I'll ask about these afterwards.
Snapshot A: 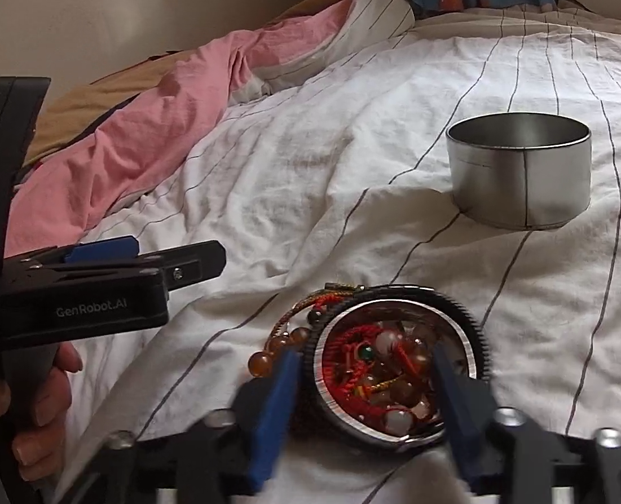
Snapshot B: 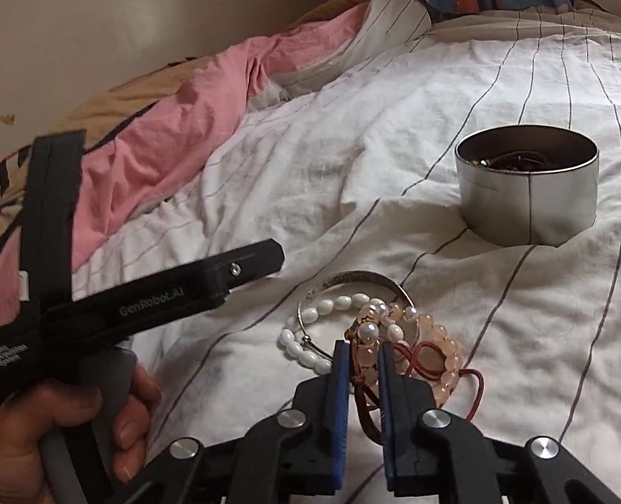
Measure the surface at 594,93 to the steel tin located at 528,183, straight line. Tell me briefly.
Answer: approx 33.7 cm
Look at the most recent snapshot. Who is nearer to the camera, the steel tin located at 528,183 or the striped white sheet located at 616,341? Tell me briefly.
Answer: Closer: the striped white sheet
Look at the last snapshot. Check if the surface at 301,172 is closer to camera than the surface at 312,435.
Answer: no
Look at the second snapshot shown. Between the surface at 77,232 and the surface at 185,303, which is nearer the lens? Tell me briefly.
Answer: Going with the surface at 185,303.
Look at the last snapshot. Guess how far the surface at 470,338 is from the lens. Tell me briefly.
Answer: The surface at 470,338 sits about 14.7 cm away.
